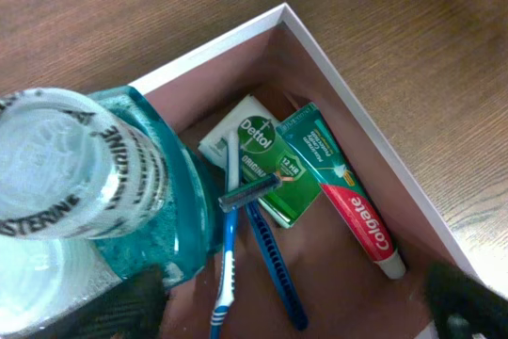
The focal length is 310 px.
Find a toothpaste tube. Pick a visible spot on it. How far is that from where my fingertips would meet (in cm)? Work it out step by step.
Where the fingertips would meet: pixel (296, 278), depth ≈ 9.5 cm
Toothpaste tube: pixel (303, 130), depth ≈ 20.4 cm
Forward = object depth - fingertip depth = 20.4 - 9.5 = 10.9 cm
Right of the fingertips ≈ 0.4 cm
Down from the fingertips ≈ -6.0 cm
Distance = √(forward² + right² + down²) = √(10.9² + 0.4² + (-6.0)²) = 12.4 cm
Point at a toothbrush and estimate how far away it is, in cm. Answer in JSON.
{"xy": [232, 175], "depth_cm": 20.2}
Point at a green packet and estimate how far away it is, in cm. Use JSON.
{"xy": [270, 156], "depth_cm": 21.4}
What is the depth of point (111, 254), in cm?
10.4
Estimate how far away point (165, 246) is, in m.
0.103
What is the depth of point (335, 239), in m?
0.240
